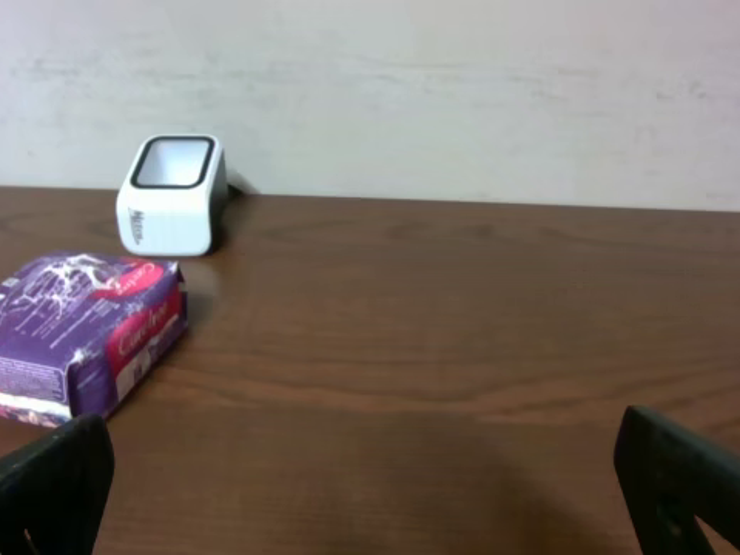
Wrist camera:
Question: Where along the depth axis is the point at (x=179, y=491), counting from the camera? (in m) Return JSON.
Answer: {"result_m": 0.27}

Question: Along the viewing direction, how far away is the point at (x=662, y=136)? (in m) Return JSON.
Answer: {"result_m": 0.55}

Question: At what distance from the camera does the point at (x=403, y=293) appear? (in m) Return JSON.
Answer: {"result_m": 0.43}

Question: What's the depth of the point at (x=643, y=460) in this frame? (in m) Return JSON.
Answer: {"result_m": 0.09}

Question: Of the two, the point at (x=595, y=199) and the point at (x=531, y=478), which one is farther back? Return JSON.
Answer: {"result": "point at (x=595, y=199)"}

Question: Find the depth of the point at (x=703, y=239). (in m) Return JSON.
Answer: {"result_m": 0.53}

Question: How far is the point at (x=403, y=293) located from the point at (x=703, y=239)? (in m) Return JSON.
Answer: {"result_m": 0.34}

